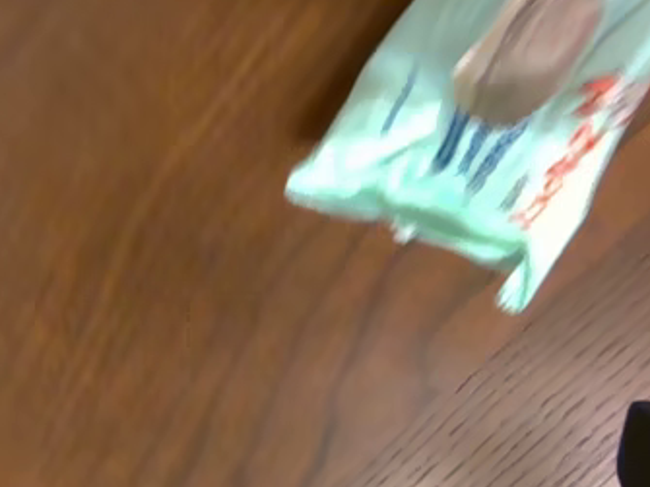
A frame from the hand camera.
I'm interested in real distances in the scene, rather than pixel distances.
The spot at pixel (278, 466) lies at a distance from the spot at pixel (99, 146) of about 13.6 centimeters.
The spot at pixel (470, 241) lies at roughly 18.1 centimeters from the camera.
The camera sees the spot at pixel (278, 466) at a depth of 23.5 centimeters.
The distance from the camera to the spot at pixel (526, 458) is 21.6 centimeters.
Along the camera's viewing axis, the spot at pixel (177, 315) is 23.1 centimeters out.
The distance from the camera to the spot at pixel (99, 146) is 22.3 centimeters.
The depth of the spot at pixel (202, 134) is 21.5 centimeters.
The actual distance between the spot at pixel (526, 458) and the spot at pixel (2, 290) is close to 20.6 centimeters.
